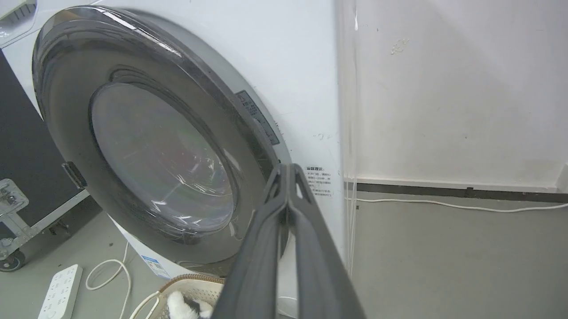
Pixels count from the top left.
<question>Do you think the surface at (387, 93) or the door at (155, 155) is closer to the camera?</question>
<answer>door at (155, 155)</answer>
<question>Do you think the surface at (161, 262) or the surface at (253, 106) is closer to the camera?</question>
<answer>surface at (253, 106)</answer>
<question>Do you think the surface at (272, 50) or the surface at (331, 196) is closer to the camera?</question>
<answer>surface at (272, 50)</answer>
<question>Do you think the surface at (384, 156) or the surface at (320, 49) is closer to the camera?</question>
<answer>surface at (320, 49)</answer>
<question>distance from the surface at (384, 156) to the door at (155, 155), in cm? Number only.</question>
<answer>73.2</answer>
